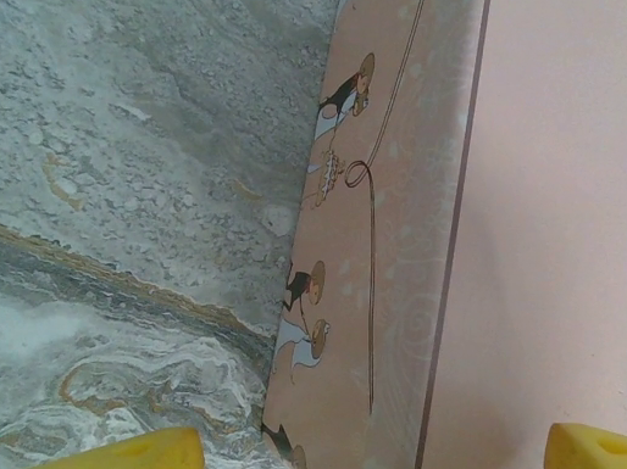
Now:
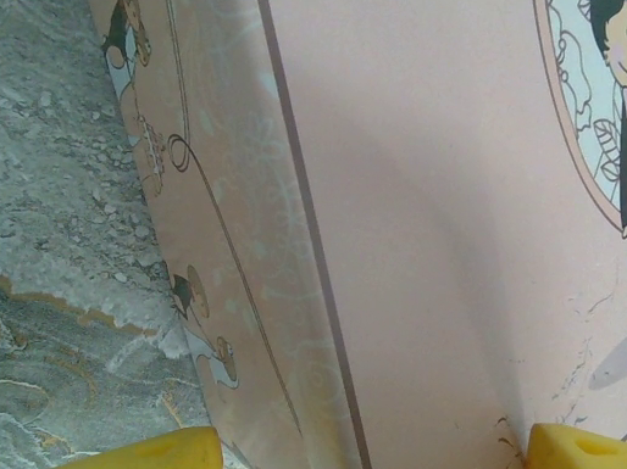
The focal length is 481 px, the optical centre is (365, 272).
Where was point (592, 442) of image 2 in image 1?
on the gripper
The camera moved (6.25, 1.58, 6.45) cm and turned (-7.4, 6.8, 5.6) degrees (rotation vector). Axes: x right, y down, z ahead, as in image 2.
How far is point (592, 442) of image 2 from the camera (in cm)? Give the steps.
Match in image 1: it moves with the camera, so can't triangulate
Depth ≈ 7.9 cm
